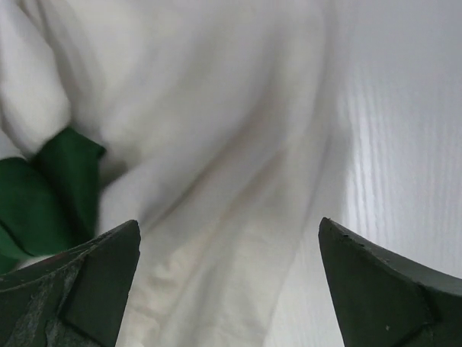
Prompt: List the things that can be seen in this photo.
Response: Rumpled white fabric, a piece of dark green fabric, a smooth pale surface and two dark gripper fingers.

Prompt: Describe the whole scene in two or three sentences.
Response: A rumpled, off-white cloth with soft folds lies on a smooth, pale grey surface, with a patch of dark green material at the left. Two dark gripper fingers reach in from the bottom corners. The picture is slightly blurry.

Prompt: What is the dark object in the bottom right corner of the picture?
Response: A gripper finger

Prompt: How far ahead of your fingertips is the point at 47,197, counting only the way the gripper faces?
Response: 12 millimetres

Prompt: Right or left: which way to slide the gripper toward the point at 47,197?
Response: left

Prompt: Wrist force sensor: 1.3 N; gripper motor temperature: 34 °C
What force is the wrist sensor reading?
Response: The wrist force sensor reads 1.3 N.

